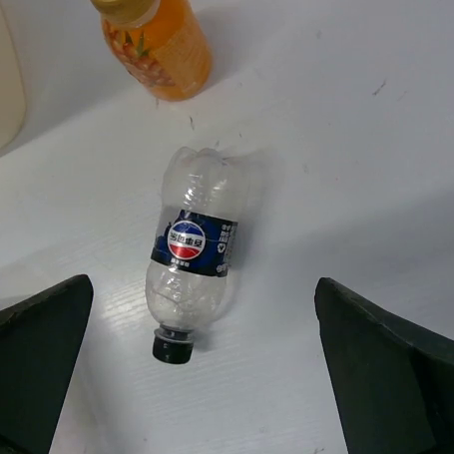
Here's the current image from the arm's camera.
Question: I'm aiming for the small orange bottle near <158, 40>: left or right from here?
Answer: left

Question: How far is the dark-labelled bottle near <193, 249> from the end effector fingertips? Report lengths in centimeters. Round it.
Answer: approx. 12 centimeters

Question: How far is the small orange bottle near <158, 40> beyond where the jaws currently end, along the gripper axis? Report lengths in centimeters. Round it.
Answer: approx. 17 centimeters

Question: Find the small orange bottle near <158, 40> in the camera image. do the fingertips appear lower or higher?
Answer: lower

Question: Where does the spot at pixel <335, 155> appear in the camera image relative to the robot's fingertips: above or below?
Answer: above

